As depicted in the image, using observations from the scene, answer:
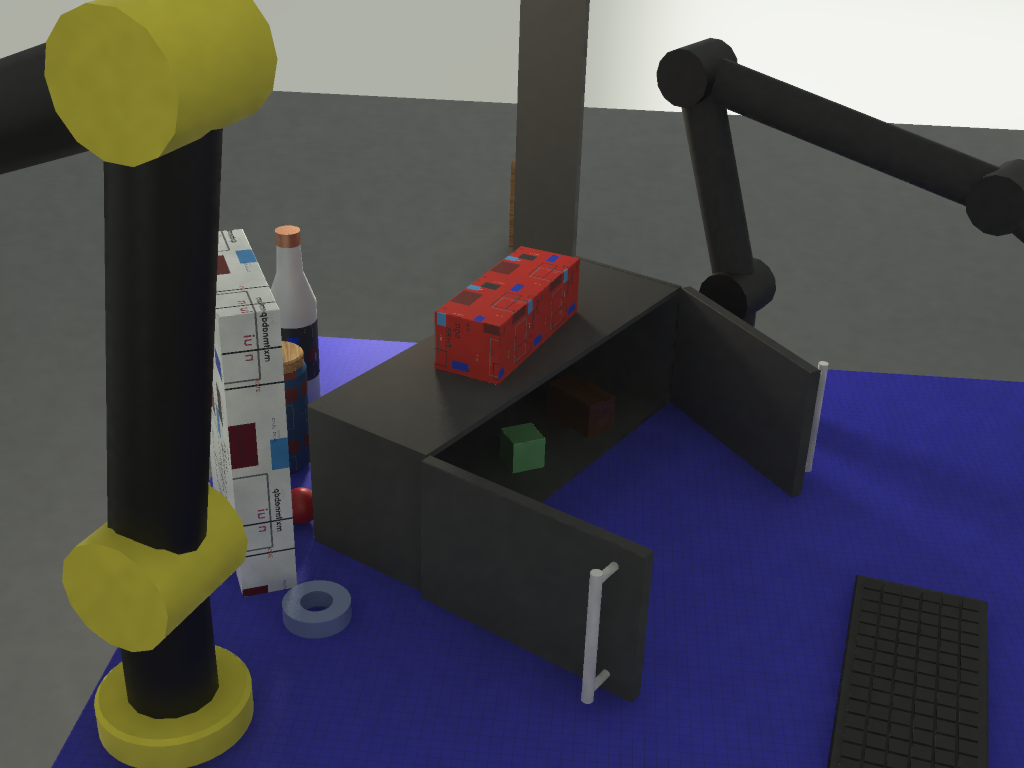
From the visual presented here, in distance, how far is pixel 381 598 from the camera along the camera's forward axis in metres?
1.288

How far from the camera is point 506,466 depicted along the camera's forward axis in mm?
1501

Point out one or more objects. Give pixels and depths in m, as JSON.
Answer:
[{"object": "keyboard", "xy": [912, 680], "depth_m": 1.176}]

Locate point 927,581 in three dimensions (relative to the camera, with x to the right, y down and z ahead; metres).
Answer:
(0.433, 0.206, 1.338)

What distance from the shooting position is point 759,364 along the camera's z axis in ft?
4.824

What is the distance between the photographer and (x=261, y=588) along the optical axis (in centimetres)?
128.5

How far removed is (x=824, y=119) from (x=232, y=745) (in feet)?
3.076

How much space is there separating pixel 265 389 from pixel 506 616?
0.311 meters

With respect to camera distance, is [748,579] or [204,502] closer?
[204,502]

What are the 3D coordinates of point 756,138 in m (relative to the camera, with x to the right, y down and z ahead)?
(1.060, -1.064, 5.571)

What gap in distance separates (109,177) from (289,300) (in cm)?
69.8

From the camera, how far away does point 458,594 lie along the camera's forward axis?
4.099 ft

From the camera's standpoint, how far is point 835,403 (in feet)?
5.487

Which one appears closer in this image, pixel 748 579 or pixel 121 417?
pixel 121 417

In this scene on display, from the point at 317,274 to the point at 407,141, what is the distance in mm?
1426

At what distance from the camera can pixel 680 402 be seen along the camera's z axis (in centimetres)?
163.5

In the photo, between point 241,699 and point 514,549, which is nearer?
point 241,699

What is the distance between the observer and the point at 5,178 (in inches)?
191.45
